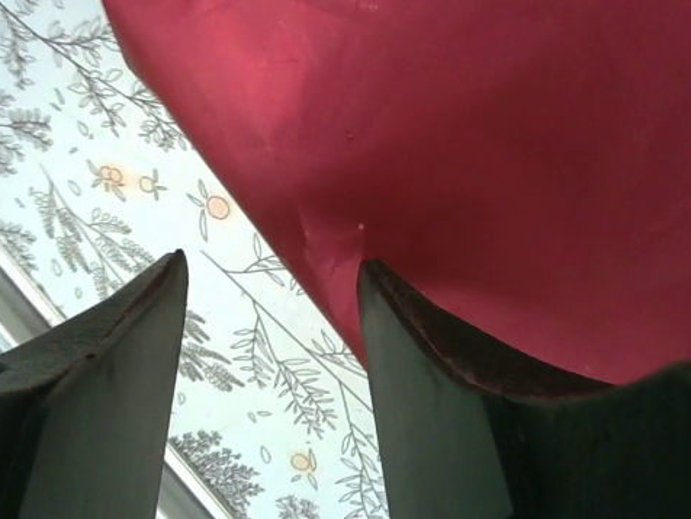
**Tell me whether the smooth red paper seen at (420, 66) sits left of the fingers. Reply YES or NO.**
NO

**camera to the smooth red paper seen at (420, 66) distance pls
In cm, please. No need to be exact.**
16

